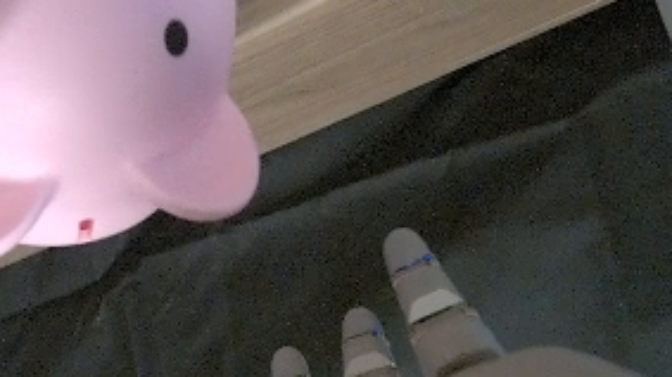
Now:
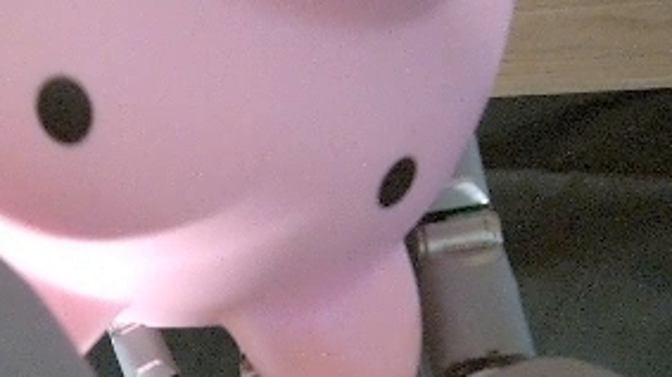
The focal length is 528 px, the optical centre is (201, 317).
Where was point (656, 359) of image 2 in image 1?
[578, 286]
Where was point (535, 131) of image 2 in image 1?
[407, 128]
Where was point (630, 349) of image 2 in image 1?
[553, 286]
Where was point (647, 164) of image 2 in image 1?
[506, 121]
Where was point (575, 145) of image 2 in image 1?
[442, 126]
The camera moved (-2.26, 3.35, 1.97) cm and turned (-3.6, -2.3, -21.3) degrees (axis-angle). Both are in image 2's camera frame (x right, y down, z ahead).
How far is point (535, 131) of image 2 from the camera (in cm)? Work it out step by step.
Match in image 1: (407, 128)
Lens distortion: small, but non-square pixels can throw off triangulation
Depth by eye ≈ 41.2 cm
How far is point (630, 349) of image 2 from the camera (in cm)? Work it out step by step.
Match in image 1: (553, 286)
Lens distortion: small
With the camera's turn undone = (553, 286) rotated by (3.6, 2.3, 21.3) degrees = (576, 390)
Disparity in x = 576 - 630 = -54 px
Pixels from centre = 576 - 201 = 375 px
Depth = (focal length × move right - pixels from centre × move ahead) / disparity = (528 × (-2.26) - 375 × 1.97) / (-54) = (-1193.28 - 738.75) / (-54) = -1932.03 / (-54) = 35.8 cm
